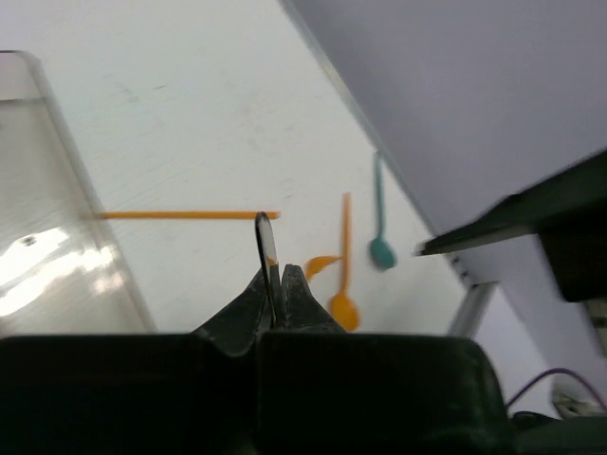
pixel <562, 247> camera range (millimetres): 179
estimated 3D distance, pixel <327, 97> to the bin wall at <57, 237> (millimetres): 369
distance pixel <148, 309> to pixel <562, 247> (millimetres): 290
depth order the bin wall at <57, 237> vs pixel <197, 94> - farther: pixel <197, 94>
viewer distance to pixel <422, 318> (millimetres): 507
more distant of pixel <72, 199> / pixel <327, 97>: pixel <327, 97>
